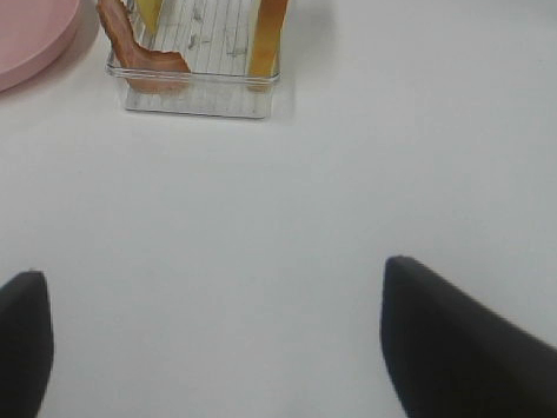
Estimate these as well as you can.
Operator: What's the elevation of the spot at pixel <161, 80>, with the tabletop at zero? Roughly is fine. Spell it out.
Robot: four centimetres
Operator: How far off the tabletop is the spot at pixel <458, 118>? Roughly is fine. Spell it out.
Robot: zero centimetres
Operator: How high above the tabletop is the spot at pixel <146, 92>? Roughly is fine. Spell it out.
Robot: two centimetres
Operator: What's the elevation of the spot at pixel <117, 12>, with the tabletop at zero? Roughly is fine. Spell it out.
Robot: seven centimetres
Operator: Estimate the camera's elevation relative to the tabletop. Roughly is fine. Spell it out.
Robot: thirty-five centimetres
